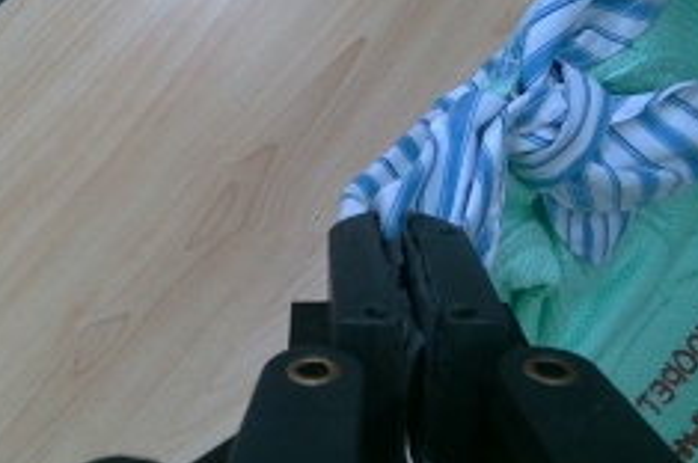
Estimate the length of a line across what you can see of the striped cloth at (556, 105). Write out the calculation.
Physical span ≈ 4.4 cm
Opposite edges: (496, 54), (661, 195)
Apparent span = √((661 − 496)² + (195 − 54)²) = 217 px
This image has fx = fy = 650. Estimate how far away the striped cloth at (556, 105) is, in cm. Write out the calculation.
Distance from the camera = focal length × physical span / apparent span = 650 × 4.4 / 217 = 13.2 cm
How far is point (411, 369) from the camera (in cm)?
8.4
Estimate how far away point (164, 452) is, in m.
0.243
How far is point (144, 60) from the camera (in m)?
0.320
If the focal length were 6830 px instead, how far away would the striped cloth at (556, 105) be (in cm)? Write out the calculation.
Distance from the camera = focal length × physical span / apparent span = 6830 × 4.4 / 217 = 138.5 cm
